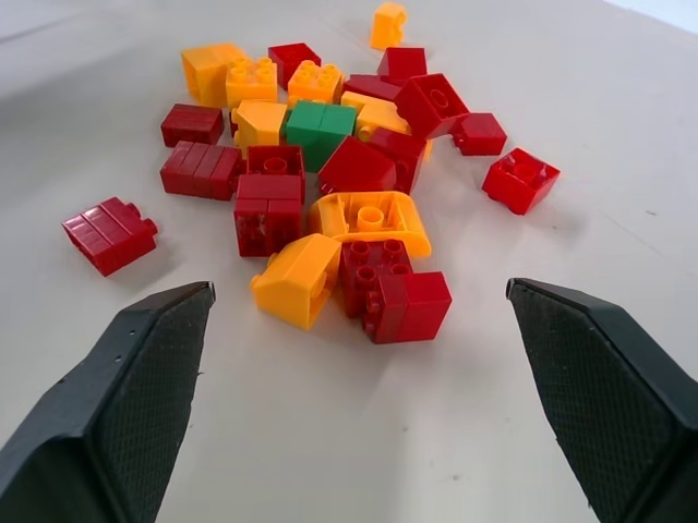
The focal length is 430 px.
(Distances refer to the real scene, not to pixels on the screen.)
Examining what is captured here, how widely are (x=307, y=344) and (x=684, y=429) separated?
0.147 meters

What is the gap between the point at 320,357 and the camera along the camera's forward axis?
185 mm

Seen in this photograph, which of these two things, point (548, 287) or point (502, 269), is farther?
point (502, 269)

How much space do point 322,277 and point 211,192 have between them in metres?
0.095

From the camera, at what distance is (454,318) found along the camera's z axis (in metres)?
0.204

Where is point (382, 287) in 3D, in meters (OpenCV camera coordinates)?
(0.016, 0.011, 0.176)

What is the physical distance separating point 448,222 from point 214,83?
18.1 centimetres

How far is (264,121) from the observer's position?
0.251 m

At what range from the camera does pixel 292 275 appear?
17.8 centimetres

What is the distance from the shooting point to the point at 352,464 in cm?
15.7

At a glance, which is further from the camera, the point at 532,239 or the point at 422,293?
the point at 532,239

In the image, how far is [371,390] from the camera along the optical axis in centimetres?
17.7

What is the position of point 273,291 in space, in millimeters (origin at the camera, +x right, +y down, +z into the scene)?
(-30, 14, 185)

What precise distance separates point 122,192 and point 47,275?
6.2cm

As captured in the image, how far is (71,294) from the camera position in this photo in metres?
0.197

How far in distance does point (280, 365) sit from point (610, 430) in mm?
135

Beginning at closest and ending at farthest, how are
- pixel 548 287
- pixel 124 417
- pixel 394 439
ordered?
pixel 124 417 → pixel 548 287 → pixel 394 439

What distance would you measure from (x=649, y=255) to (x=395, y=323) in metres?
0.168

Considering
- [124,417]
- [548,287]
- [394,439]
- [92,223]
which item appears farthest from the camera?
[92,223]

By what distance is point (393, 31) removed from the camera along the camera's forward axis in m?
0.385

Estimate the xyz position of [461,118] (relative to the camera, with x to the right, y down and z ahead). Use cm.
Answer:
(6.9, -8.2, 24.8)

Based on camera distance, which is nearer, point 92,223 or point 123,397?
point 123,397

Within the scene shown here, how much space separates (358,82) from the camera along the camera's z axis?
0.291 metres
